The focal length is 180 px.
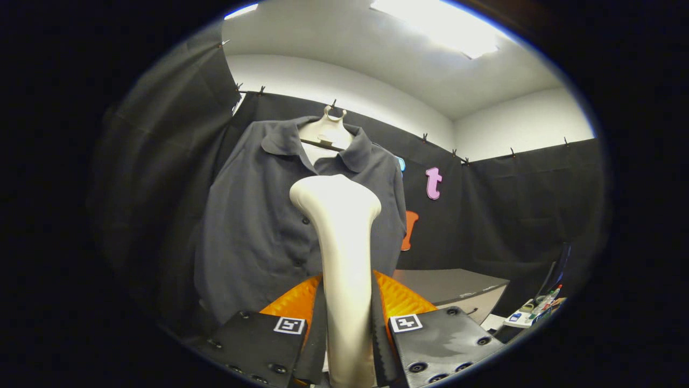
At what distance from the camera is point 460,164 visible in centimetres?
151.4

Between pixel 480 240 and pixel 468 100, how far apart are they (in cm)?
237.1

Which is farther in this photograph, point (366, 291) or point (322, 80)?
point (322, 80)

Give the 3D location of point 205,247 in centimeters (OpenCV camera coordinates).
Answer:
(-26.7, 9.8, 23.5)

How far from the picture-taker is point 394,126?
1.328m

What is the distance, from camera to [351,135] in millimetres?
453

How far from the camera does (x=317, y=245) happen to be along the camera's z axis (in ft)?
1.110

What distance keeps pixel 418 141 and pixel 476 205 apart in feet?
2.739

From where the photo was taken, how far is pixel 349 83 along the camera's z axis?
77.47 inches

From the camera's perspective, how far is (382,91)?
212.0 cm

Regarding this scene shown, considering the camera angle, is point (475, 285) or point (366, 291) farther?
point (475, 285)

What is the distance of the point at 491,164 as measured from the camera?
1.210m

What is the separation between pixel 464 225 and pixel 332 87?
242.7 centimetres

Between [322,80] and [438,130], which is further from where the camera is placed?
[438,130]

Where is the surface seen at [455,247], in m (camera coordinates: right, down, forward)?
(0.959, 0.474, 1.331)

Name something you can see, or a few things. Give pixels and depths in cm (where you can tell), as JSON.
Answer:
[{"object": "hanging shirt", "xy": [253, 226], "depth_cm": 30.4}, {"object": "garment steamer", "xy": [344, 253], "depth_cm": 11.6}, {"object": "hanger", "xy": [327, 130]}]

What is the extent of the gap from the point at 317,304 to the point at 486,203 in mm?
1646

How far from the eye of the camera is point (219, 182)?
28.1 cm
